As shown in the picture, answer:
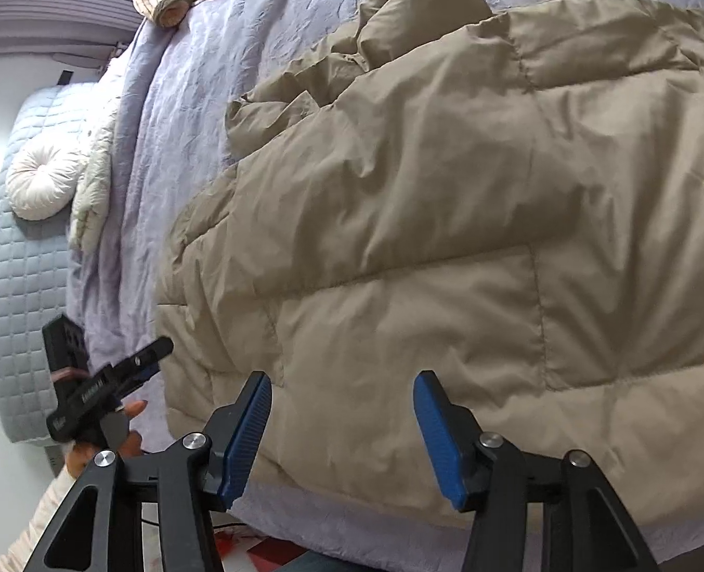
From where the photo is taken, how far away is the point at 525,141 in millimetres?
93

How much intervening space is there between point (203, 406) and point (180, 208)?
308mm

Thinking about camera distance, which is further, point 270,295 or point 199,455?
point 270,295

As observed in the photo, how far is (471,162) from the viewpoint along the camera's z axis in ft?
0.345

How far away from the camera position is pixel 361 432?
140 millimetres

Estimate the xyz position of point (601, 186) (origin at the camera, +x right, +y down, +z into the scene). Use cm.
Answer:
(8.4, -3.4, 8.1)

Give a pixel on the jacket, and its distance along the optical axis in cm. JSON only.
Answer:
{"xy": [480, 214], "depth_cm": 10.7}

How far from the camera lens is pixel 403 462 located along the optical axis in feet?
0.411

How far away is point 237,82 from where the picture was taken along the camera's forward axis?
336 mm

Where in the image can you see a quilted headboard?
[21,301]

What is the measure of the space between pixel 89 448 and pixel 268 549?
106.7 centimetres

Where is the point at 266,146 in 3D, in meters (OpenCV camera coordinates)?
(-0.053, -0.089, 0.186)

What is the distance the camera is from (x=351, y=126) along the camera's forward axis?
0.140 meters

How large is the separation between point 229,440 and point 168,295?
255mm

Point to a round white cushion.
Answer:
(38, 180)

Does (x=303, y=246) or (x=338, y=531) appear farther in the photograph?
(x=338, y=531)

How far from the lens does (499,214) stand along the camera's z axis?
10.3 centimetres

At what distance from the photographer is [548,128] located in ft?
0.294

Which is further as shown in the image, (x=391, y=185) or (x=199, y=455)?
(x=391, y=185)

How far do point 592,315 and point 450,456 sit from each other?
0.068 meters
